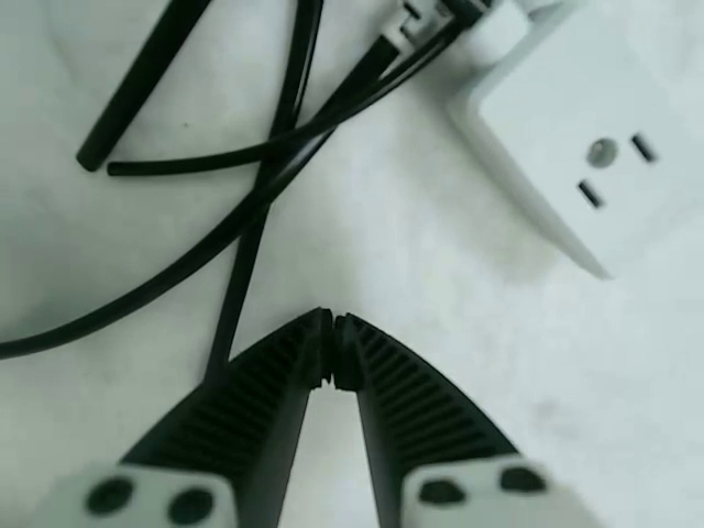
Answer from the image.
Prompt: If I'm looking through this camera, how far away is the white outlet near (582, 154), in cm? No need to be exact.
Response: 10 cm.

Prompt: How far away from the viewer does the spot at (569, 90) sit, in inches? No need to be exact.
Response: 4 in.

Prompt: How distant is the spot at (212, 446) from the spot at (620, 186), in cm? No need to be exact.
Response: 9 cm.

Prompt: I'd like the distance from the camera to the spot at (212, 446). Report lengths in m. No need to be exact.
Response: 0.08 m.

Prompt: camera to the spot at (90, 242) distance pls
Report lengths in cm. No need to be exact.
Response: 13 cm.

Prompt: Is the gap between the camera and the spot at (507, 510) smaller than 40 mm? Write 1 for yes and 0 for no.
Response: 0

